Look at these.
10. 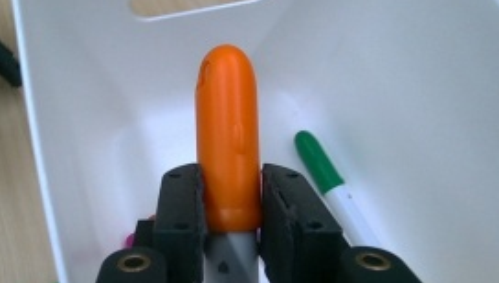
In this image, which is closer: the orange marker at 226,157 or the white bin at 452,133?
the orange marker
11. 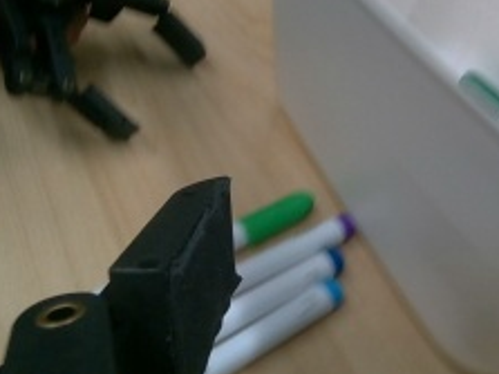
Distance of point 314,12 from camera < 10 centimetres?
no
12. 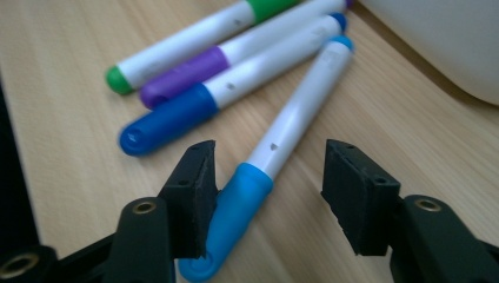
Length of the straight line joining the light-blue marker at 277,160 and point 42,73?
15 centimetres
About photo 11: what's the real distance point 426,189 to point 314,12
10 centimetres
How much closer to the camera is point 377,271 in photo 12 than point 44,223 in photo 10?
14 centimetres
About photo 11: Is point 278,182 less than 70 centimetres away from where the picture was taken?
yes
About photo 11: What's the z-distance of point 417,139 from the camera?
18 centimetres
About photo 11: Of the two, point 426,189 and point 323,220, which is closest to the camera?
point 426,189
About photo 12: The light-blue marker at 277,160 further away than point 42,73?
no
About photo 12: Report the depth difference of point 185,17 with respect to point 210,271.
8 centimetres
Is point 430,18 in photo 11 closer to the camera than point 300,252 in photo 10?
no
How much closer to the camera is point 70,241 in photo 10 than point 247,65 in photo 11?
27 centimetres
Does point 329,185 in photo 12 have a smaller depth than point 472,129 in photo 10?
yes
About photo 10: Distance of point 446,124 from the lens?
21 centimetres
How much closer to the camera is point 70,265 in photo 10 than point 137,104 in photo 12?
4 centimetres
